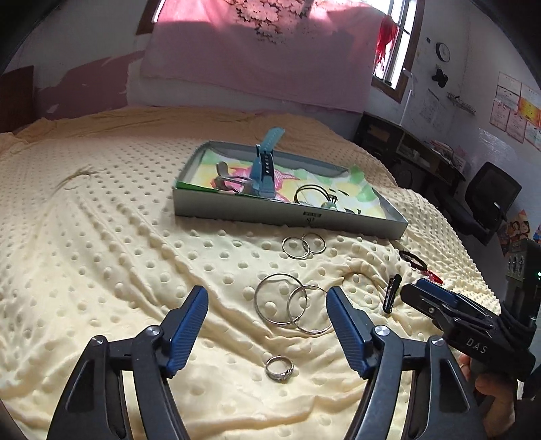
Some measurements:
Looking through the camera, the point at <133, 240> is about 18 centimetres away.
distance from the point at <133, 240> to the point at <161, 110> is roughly 99 centimetres
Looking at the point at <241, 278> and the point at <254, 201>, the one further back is the point at <254, 201>.
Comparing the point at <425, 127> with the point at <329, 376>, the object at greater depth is the point at <425, 127>.
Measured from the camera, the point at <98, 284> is 14 centimetres away.
